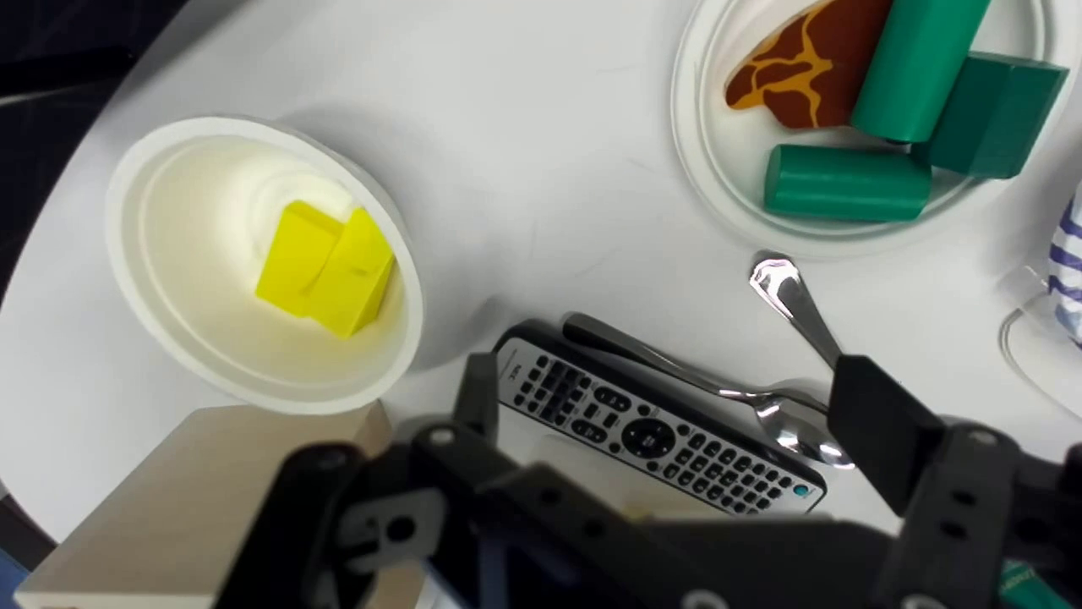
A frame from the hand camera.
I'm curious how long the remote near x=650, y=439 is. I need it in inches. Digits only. 7.9
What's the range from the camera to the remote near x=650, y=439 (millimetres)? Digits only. 337
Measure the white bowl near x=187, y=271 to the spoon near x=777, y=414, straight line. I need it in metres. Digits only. 0.320
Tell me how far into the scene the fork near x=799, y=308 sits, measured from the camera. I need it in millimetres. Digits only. 313
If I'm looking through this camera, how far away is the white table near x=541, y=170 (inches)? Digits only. 11.8
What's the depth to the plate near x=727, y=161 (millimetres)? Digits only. 277
